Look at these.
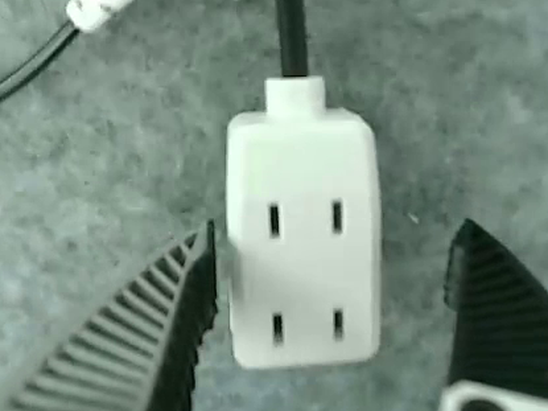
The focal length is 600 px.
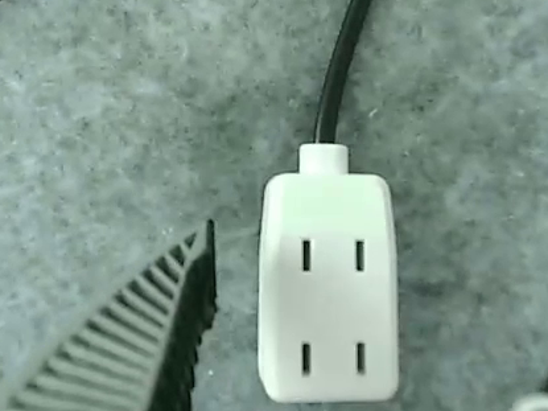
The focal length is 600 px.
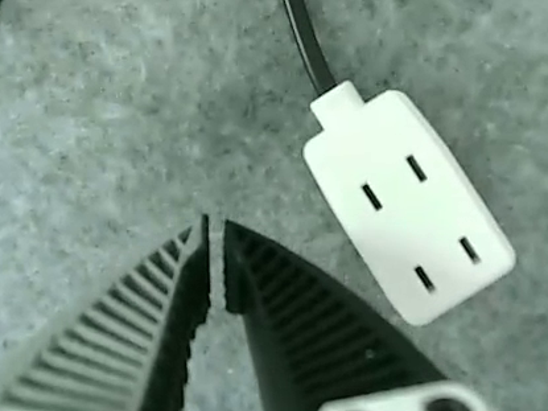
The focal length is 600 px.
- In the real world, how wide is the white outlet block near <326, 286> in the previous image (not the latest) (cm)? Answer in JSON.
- {"answer_cm": 2.8}
